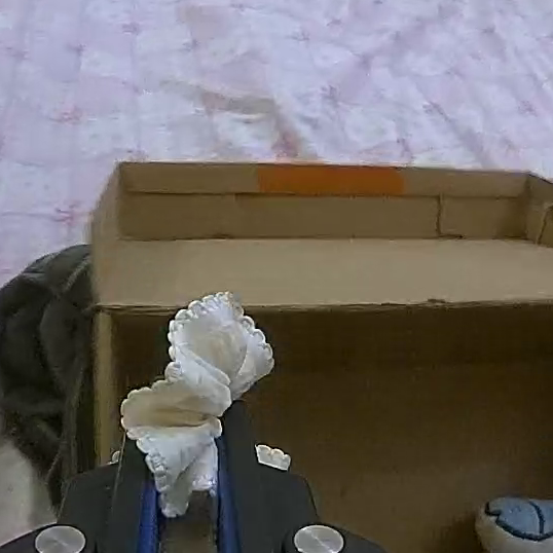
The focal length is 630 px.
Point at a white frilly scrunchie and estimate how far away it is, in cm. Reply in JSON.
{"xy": [197, 395], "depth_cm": 11.1}
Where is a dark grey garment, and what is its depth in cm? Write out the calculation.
Location: (33, 364)
Opposite edges: (37, 259), (39, 480)
Apparent size = sqrt((39 - 37)**2 + (480 - 259)**2) = 221 px
Actual size ~ 12.1 cm
Depth = focal length * actual size / apparent size = 630 * 12.1 / 221 = 34.5 cm
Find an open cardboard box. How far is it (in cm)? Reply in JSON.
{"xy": [398, 271], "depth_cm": 27.0}
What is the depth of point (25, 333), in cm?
33.3
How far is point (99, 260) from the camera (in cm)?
23.5
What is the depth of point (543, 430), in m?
0.307
